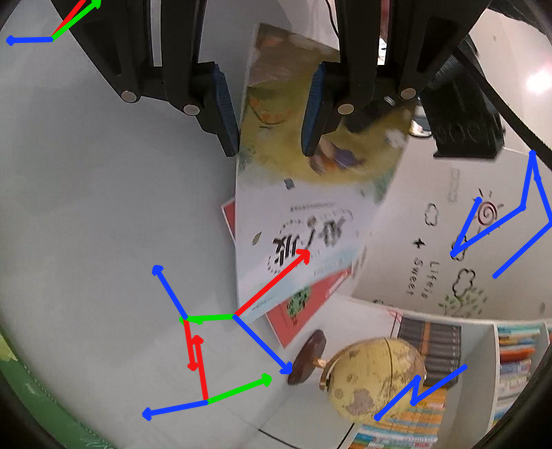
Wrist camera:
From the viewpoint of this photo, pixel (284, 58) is 10.3 cm away.
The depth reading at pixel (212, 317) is 14.0 cm.
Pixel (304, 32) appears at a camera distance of 18.9 cm.
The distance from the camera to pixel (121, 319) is 8.2 cm.
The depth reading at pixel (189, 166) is 11.3 cm.
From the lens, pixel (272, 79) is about 10.7 cm away.
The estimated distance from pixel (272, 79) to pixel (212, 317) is 16.7 cm.
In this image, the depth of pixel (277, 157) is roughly 12.6 cm.
